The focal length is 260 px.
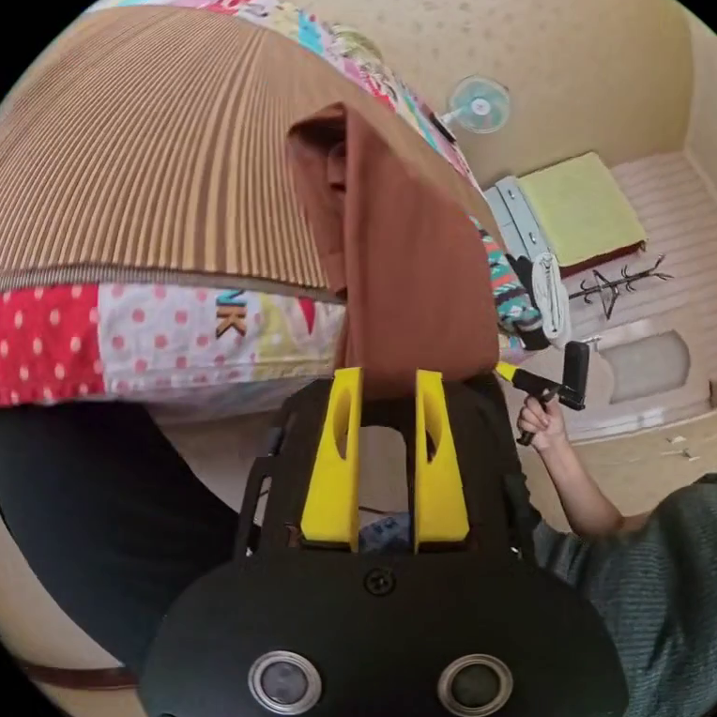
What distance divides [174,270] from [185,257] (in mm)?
13

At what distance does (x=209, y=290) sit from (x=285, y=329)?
0.225ft

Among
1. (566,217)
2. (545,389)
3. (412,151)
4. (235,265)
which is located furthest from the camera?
(566,217)

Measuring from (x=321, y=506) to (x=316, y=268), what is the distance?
0.716ft

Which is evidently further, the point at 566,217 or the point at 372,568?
the point at 566,217

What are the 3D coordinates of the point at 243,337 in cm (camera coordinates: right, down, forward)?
(-8.6, -1.6, 19.1)

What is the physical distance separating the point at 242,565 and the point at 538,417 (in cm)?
46.5

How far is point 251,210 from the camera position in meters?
0.208

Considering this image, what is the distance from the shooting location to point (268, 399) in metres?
0.277

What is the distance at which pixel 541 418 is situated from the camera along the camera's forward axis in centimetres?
36.9

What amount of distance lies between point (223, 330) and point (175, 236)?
79 millimetres

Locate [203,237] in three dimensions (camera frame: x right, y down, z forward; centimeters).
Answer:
(-11.7, -9.0, 17.0)

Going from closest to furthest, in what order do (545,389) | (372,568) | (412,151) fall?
(372,568) → (545,389) → (412,151)

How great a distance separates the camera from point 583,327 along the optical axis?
73.81 inches

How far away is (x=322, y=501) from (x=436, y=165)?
1.058m

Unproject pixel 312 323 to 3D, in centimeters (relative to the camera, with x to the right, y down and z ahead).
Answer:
(-4.0, -3.1, 23.3)

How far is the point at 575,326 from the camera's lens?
1.928m

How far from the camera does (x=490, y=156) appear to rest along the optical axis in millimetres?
1638

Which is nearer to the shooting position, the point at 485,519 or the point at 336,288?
the point at 485,519

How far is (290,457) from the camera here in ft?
0.262

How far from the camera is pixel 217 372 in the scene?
0.185 metres

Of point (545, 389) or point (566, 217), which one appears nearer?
point (545, 389)

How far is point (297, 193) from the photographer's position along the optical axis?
0.254m
